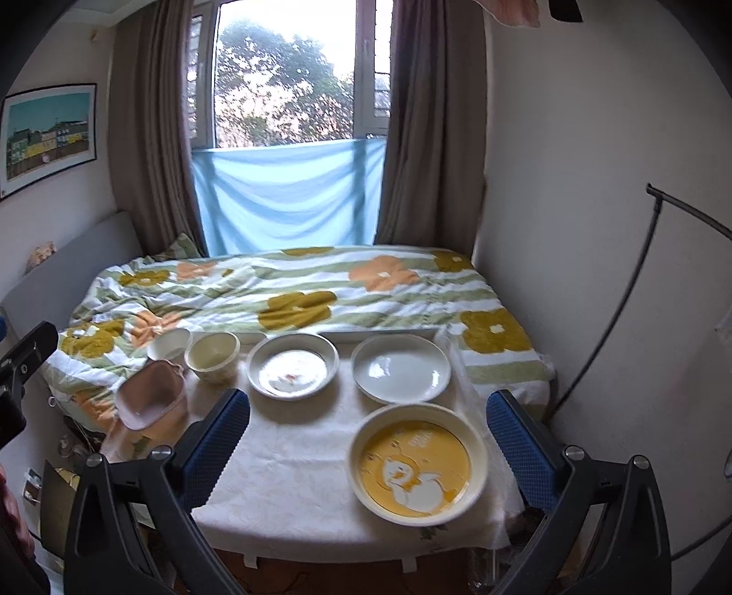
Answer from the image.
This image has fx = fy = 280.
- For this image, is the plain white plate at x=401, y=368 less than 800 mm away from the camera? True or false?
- true
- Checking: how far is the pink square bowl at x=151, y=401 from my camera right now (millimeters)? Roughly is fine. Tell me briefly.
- 414 mm.
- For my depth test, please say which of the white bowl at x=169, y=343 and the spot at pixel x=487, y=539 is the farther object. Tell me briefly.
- Looks like the white bowl at x=169, y=343.
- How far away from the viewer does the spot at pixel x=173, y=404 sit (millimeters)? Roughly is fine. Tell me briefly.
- 355 mm.
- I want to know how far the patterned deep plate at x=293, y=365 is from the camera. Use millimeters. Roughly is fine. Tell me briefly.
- Close to 531 mm.
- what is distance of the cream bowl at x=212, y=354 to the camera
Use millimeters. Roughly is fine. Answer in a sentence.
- That's 507 mm.
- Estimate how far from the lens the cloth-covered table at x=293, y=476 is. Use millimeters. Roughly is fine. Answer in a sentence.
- The cloth-covered table at x=293, y=476 sits about 342 mm away.
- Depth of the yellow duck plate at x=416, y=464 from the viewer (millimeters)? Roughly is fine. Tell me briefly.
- Approximately 350 mm.
